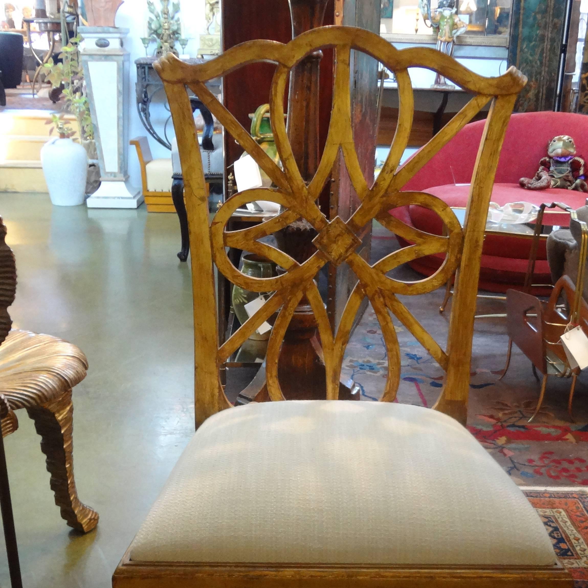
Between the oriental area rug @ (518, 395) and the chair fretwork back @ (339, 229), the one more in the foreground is the chair fretwork back.
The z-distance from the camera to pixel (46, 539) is 2.1 m.
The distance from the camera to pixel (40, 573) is 2.0 m.
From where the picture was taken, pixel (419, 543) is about 1.3 m away.
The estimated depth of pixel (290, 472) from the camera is 1.3 m.
